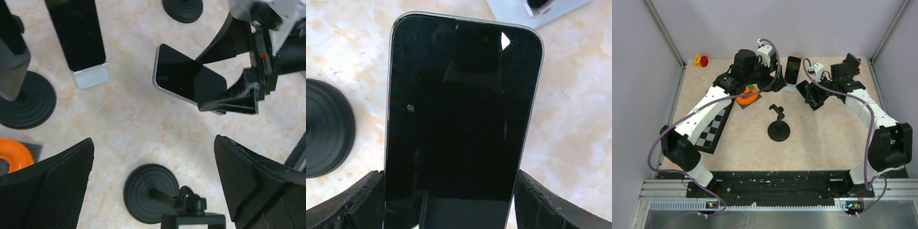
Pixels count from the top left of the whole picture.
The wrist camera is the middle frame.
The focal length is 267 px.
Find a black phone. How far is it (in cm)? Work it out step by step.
Location: (463, 114)
Opposite edges: (386, 136), (521, 156)
Apparent size = sqrt((521 - 386)^2 + (156 - 136)^2) = 136 px
Real size: about 6.8 cm
Depth = focal length * real size / apparent size = 267 * 6.8 / 136 = 13.3 cm
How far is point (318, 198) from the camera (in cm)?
30.6
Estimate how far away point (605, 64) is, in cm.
28.8
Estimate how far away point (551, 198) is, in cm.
10.2
